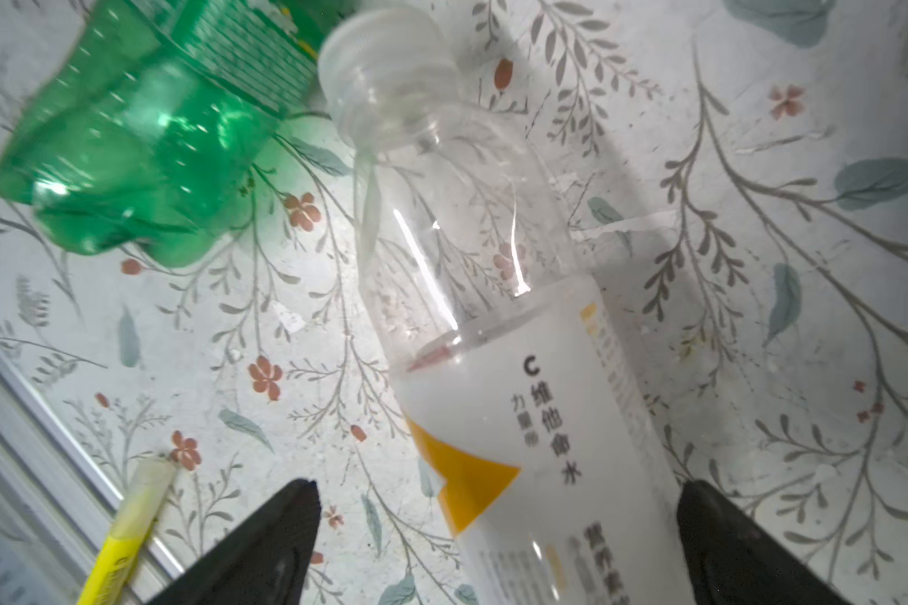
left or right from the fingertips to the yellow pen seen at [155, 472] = left
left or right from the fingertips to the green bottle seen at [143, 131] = left
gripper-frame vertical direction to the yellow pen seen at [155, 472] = down
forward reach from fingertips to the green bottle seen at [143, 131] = 58 millimetres
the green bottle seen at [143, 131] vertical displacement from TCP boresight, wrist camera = 75 millimetres up
